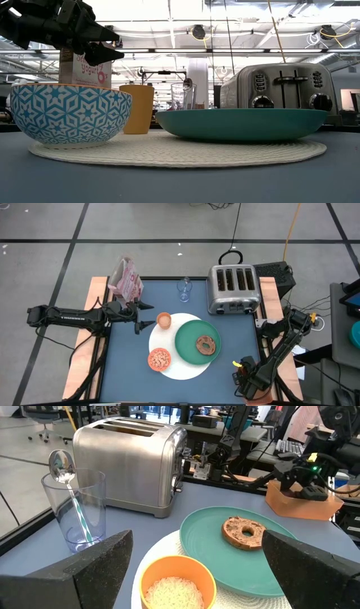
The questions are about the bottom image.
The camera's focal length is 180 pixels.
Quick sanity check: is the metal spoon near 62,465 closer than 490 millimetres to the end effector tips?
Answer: yep
